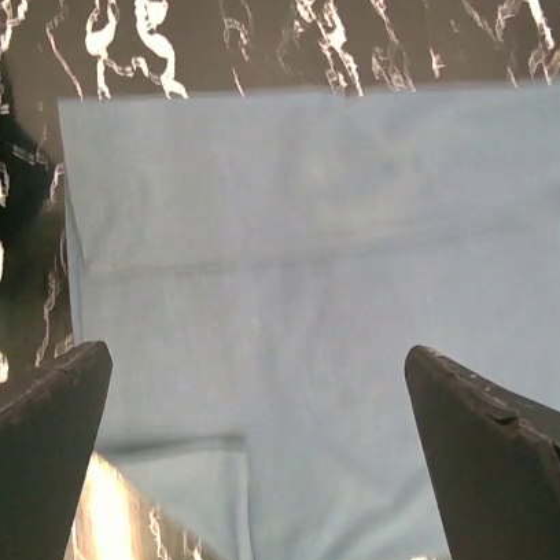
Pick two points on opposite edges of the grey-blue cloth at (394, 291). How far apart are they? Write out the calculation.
Actual span ≈ 35.0 cm
Edges: (379, 94), (416, 554)
Span in the image = √((416 − 379)² + (554 − 94)²) = 461 px
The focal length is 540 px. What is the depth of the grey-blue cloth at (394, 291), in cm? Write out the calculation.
Distance = focal length × actual span ÷ span in the image = 540 × 35.0 ÷ 461 = 41.0 cm
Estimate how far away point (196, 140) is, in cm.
40.1
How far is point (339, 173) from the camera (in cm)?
40.9
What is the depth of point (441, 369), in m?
0.123
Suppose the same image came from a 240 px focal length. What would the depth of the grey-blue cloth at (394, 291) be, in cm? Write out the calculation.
Distance = focal length × actual span ÷ span in the image = 240 × 35.0 ÷ 461 = 18.2 cm
